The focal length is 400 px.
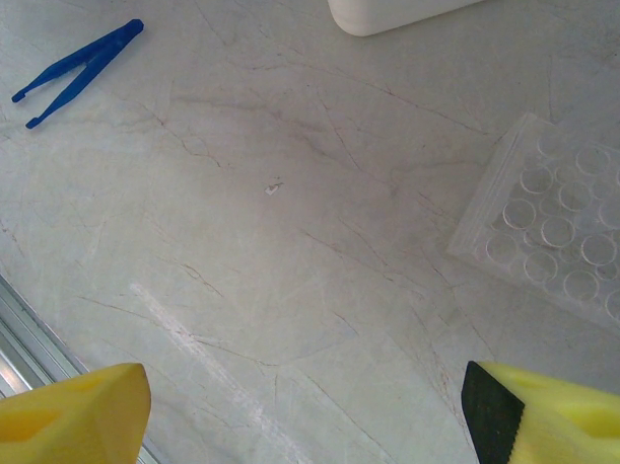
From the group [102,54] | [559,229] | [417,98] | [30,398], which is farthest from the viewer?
[102,54]

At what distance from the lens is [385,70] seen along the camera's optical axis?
0.24 metres

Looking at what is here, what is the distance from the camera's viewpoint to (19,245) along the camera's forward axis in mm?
264

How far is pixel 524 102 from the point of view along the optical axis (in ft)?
0.76

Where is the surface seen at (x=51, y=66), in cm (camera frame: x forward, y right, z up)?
(27.2, -18.1, 11.6)

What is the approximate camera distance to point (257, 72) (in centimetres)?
25.6

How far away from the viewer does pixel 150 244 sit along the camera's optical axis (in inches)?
9.88

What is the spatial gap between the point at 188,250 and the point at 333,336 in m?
0.10

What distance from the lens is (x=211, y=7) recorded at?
0.876 ft

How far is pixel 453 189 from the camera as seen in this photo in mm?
230

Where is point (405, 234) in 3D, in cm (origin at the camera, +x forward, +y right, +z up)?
(23.0, 5.5, -0.1)

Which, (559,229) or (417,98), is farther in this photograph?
(417,98)

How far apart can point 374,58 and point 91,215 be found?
0.685 feet

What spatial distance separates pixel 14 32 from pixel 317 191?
25.9 centimetres

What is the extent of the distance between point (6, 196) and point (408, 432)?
302 millimetres

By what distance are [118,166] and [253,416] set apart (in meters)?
0.18

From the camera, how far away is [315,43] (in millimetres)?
253

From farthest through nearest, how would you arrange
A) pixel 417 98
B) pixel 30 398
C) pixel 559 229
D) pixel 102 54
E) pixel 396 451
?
pixel 102 54 > pixel 417 98 > pixel 396 451 > pixel 559 229 > pixel 30 398

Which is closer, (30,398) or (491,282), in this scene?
(30,398)

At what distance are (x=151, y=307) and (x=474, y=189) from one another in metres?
0.21

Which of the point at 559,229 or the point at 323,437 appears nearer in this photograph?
the point at 559,229

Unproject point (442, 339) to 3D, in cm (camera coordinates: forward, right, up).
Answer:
(22.0, 7.3, -5.9)

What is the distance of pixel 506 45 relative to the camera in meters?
0.24
